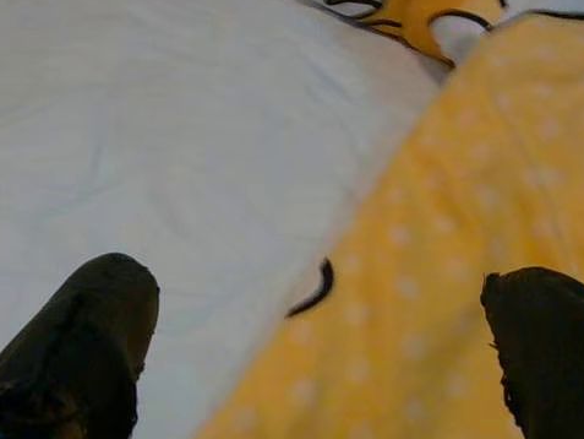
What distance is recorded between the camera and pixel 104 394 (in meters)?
0.070

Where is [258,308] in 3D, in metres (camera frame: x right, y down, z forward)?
(-0.018, 0.048, 0.264)

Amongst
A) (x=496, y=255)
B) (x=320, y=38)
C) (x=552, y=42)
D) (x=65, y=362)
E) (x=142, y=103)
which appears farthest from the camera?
(x=320, y=38)

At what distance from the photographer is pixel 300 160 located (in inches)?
13.75

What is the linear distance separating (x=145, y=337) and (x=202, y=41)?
16.98 inches

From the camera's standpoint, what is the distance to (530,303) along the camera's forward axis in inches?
3.56

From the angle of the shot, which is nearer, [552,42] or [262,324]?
[262,324]

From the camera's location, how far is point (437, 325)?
23.3 cm

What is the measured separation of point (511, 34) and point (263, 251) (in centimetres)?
21.3

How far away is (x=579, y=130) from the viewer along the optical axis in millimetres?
282

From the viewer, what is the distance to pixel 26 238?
295 mm

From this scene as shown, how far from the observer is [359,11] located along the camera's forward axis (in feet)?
1.591

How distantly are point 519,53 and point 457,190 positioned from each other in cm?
11.5

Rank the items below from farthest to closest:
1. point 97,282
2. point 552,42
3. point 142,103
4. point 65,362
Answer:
point 142,103
point 552,42
point 97,282
point 65,362

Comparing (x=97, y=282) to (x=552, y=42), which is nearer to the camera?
(x=97, y=282)

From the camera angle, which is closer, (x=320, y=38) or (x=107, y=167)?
(x=107, y=167)

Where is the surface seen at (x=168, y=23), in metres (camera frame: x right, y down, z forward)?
(-0.123, -0.193, 0.501)

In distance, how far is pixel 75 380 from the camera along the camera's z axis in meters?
0.065

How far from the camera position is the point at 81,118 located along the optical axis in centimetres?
38.3

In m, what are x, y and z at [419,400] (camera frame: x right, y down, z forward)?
(0.056, 0.081, 0.220)

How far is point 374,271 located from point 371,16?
316mm

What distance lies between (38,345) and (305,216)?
24.8 cm

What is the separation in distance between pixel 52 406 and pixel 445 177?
0.246 meters
